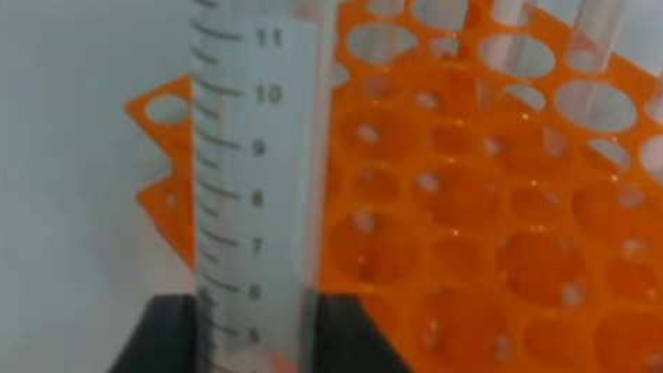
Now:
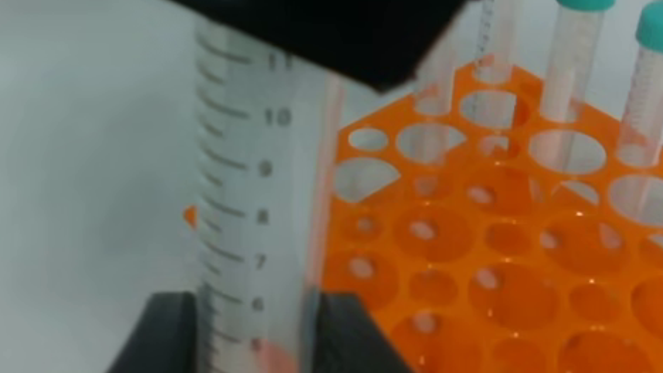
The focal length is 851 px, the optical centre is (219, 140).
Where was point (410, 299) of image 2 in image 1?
[351, 198]
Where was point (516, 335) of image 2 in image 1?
[455, 233]
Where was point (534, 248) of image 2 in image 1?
[478, 150]
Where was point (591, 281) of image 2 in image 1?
[533, 183]
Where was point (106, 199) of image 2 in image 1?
[46, 94]
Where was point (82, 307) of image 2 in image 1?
[19, 202]
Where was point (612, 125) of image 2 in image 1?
[563, 30]
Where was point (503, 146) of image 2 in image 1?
[453, 51]
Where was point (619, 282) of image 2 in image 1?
[560, 185]
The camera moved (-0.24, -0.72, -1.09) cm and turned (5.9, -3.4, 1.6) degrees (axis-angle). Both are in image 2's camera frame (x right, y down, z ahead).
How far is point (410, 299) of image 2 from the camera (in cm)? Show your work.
In image 1: (351, 198)
Lens distortion: small
Corrected for the turn = (351, 198) rotated by (-5.9, 3.4, -1.6) degrees = (408, 284)
Parallax in y = 284 - 299 = -15 px
Pixels from centre = 284 - 140 = 144 px
Depth = (focal length * move down - pixels from centre * move ahead) / parallax = (851 * (-0.72) - 144 * (-1.09)) / (-15) = (-612.72 - (-156.96)) / (-15) = -455.76 / (-15) = 30.4 cm
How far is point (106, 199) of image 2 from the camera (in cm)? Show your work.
In image 1: (46, 94)
Lens distortion: small
Corrected for the turn = (46, 94) rotated by (-5.9, 3.4, -1.6) degrees = (98, 186)
Parallax in y = 186 - 199 = -13 px
Pixels from centre = 186 - 140 = 46 px
Depth = (focal length * move down - pixels from centre * move ahead) / parallax = (851 * (-0.72) - 46 * (-1.09)) / (-13) = (-612.72 - (-50.14)) / (-13) = -562.58 / (-13) = 43.3 cm
